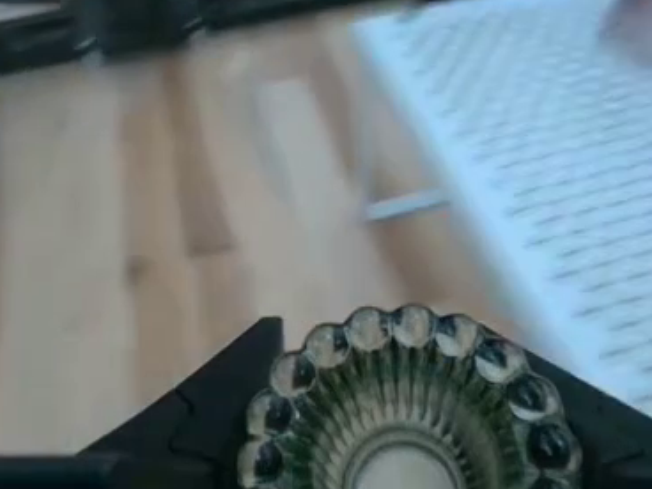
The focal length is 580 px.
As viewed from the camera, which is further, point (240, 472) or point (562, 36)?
point (562, 36)

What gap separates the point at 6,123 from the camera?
52.7 centimetres

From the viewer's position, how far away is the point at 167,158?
487 mm

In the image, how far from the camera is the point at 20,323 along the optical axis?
15.22 inches

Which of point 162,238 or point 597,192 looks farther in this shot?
point 162,238

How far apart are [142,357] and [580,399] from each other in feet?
1.100

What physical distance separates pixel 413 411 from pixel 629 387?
134 mm

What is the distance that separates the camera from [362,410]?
74 mm

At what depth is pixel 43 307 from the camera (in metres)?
0.394

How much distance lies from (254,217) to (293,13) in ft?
0.960

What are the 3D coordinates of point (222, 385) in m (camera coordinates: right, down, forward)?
(-0.014, 0.019, 0.076)

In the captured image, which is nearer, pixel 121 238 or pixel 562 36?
pixel 562 36

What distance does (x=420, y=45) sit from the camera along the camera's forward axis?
29.8cm

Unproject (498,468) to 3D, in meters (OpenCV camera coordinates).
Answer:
(0.021, 0.028, 0.071)

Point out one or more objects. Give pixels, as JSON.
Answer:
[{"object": "olive-green glass holder", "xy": [404, 438]}]

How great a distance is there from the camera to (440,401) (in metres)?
0.074

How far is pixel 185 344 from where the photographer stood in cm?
37.2

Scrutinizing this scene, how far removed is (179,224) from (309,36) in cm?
27.1
